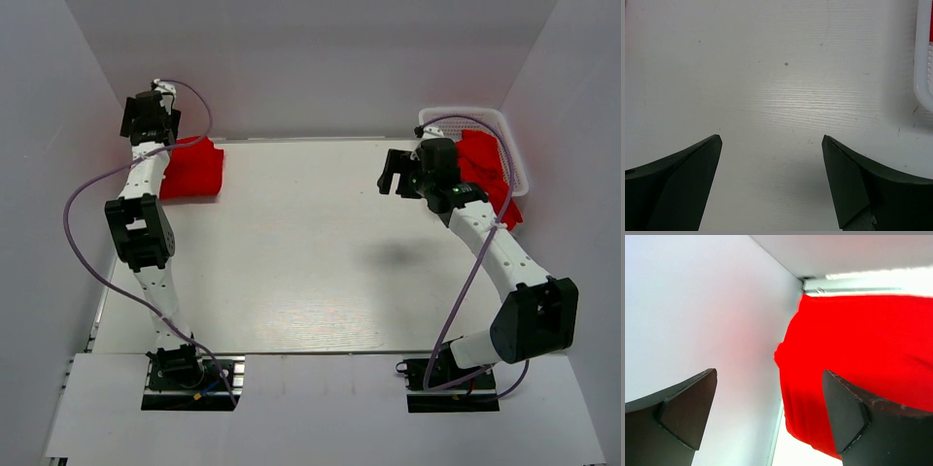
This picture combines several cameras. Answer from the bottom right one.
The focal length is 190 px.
The gap between the jaw tips and the folded t-shirts at x=865, y=345 is about 0.18 meters.
